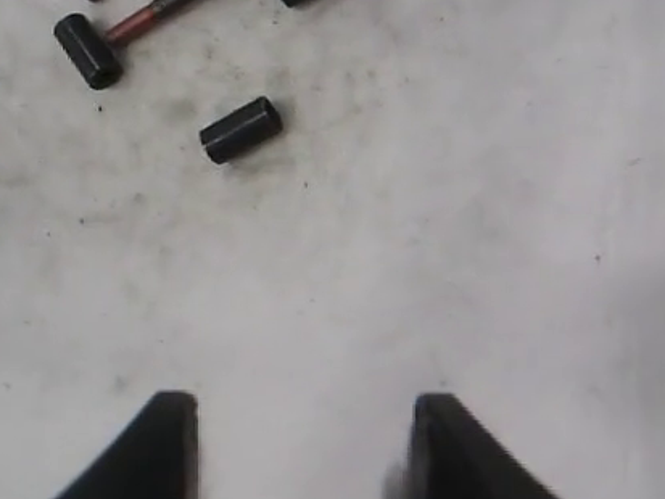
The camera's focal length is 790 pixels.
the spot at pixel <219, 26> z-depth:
0.36 m
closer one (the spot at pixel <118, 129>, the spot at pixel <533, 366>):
The spot at pixel <533, 366>
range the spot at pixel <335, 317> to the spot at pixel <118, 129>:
0.14 m
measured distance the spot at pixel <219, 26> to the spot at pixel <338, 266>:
0.12 m
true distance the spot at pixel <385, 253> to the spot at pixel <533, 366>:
0.08 m
